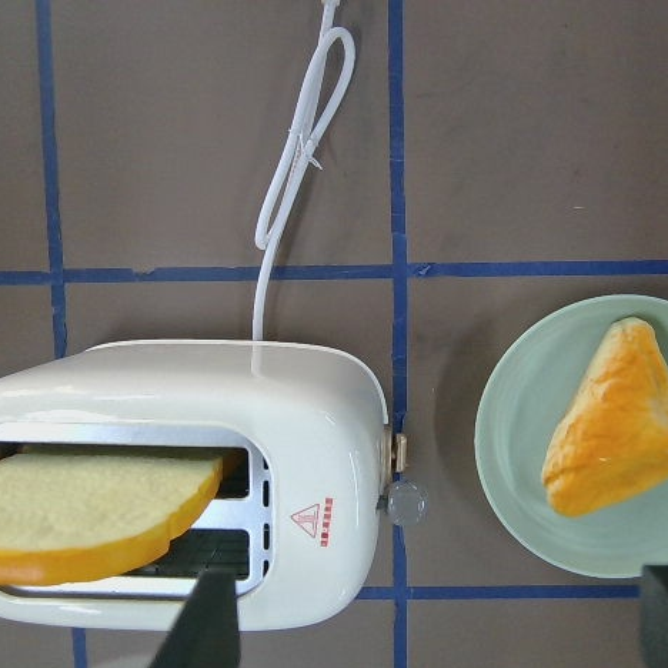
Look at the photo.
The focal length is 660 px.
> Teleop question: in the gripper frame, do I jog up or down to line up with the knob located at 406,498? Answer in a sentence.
In the gripper frame, the vertical direction toward the knob located at 406,498 is down.
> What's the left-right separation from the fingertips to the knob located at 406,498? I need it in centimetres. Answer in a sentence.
Taken left-right from the claw, the knob located at 406,498 is located 0.2 centimeters to the left.
